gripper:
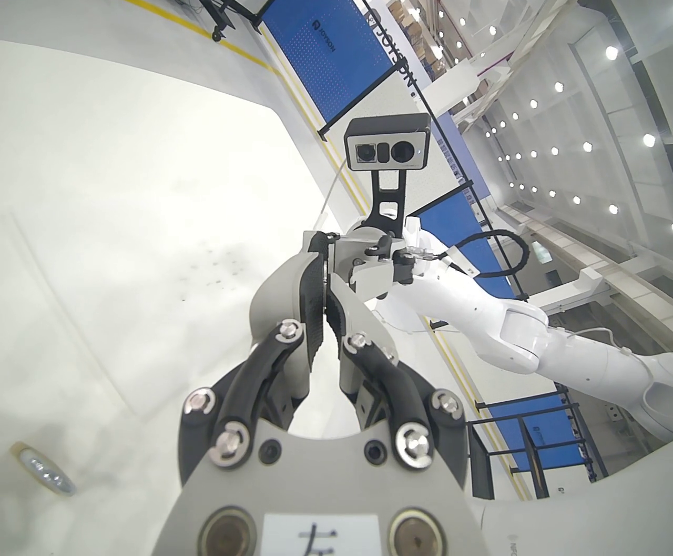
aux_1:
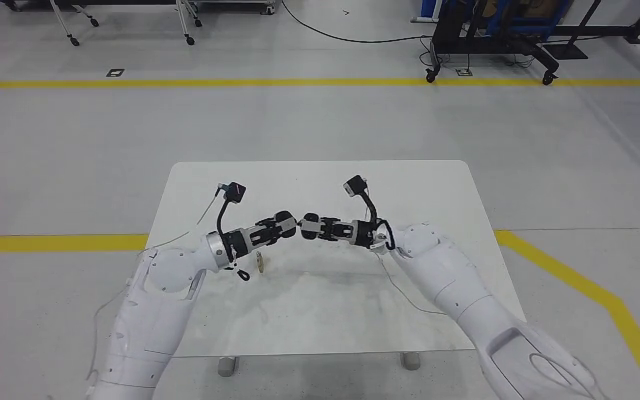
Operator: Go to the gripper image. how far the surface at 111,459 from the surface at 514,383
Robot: 15.1 feet
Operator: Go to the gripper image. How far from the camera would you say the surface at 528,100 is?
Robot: 17.4 feet
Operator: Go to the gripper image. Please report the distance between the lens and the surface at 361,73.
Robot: 8.2 feet
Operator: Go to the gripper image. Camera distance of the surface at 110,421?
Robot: 0.6 feet
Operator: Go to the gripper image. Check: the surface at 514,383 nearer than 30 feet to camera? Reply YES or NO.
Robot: YES
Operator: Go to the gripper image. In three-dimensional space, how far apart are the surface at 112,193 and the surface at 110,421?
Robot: 0.7 feet
